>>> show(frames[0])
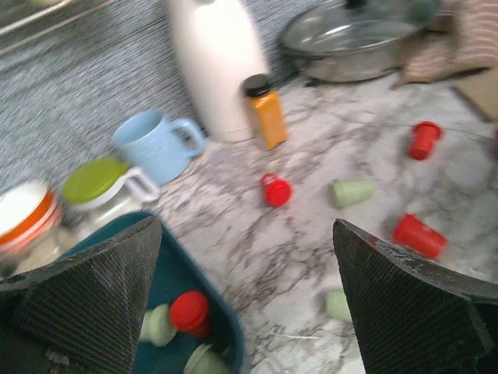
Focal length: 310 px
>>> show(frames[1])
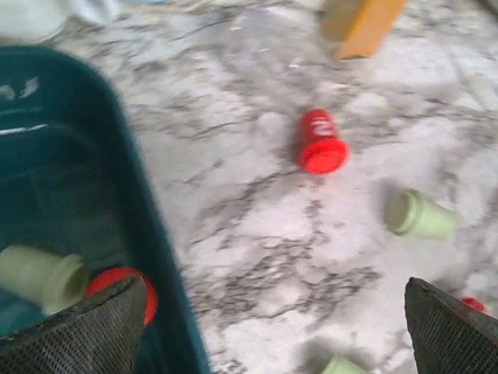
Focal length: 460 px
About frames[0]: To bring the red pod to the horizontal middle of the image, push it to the left.
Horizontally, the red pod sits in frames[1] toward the right.
